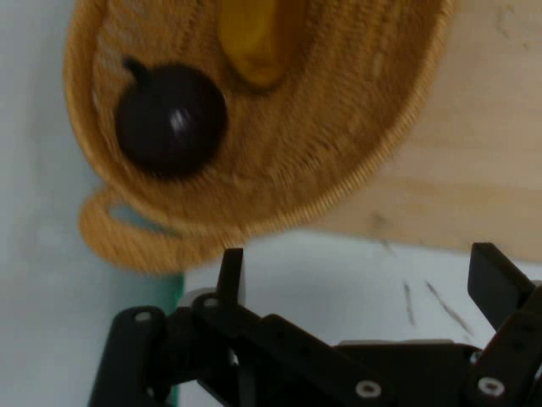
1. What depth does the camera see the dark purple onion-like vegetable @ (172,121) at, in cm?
35.3 centimeters
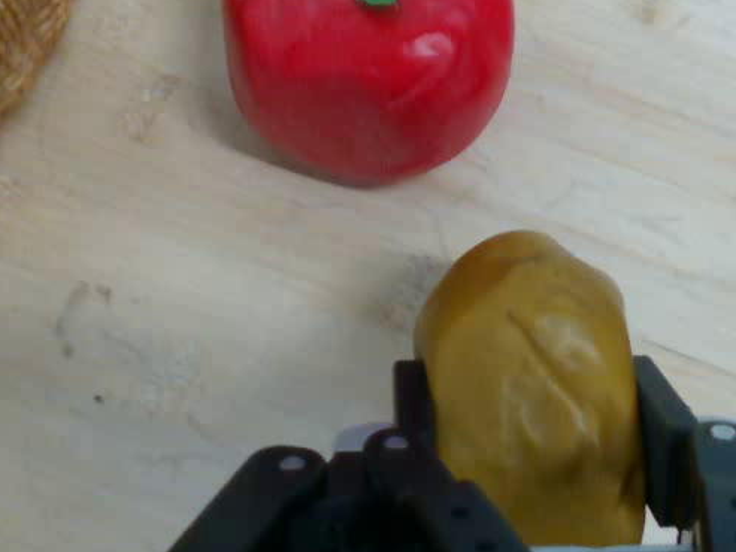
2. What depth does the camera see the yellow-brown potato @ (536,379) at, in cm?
16.8 centimeters
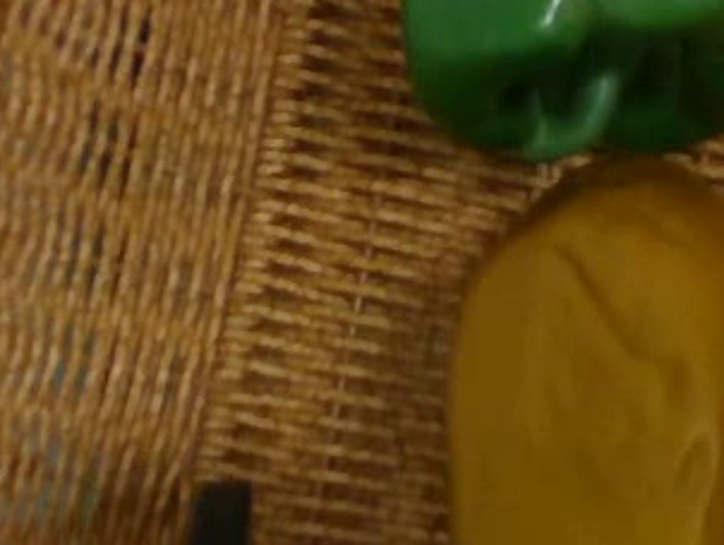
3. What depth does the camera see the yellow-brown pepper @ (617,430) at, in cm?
21.8 centimeters
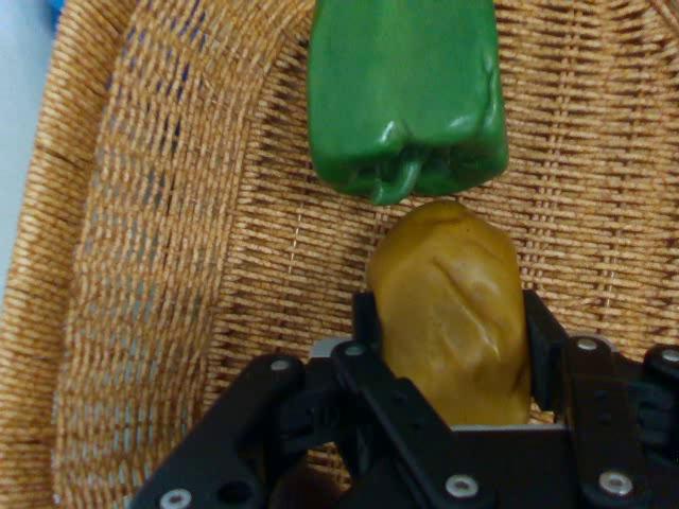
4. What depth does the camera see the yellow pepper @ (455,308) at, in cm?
16.9 centimeters
